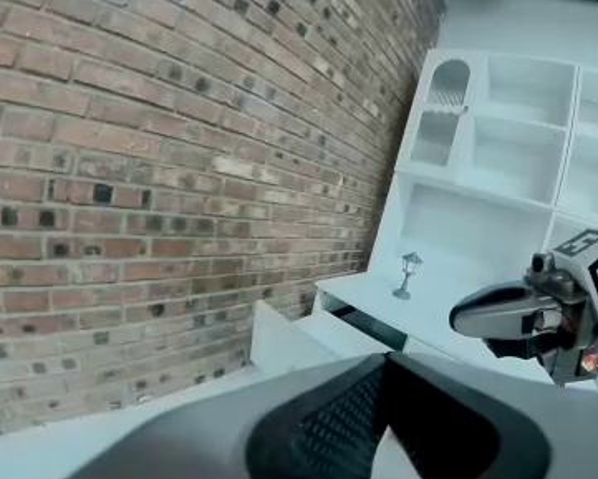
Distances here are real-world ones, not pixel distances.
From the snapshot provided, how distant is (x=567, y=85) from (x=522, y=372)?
119.0cm

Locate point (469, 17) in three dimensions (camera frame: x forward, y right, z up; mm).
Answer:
(1018, 972, 1462)

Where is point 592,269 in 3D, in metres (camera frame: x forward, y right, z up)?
(0.119, 0.245, -0.029)

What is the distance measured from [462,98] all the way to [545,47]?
2.419ft

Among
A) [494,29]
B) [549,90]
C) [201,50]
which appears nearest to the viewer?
[201,50]

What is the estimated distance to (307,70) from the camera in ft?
2.443

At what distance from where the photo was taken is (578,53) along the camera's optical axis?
58.6 centimetres

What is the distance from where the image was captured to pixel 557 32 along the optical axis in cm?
64.8

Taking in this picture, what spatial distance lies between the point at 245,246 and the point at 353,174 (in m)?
0.577

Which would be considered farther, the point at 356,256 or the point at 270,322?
the point at 356,256

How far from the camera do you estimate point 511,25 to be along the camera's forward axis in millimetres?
840

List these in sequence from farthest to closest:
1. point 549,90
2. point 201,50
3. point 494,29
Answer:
1. point 494,29
2. point 549,90
3. point 201,50

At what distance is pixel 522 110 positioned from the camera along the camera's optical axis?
31.25 inches

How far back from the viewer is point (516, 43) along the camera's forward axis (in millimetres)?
839

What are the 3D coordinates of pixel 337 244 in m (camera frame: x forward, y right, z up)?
(1.170, 0.176, -0.024)

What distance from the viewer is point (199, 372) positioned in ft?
2.758

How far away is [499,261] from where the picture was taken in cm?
94.1

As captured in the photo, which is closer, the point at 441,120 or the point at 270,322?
the point at 270,322

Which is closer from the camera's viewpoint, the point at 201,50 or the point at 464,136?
the point at 201,50

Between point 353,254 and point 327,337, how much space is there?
53.8 cm

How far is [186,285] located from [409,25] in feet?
5.011

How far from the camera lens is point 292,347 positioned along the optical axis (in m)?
0.655

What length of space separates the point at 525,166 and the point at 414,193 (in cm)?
59.7
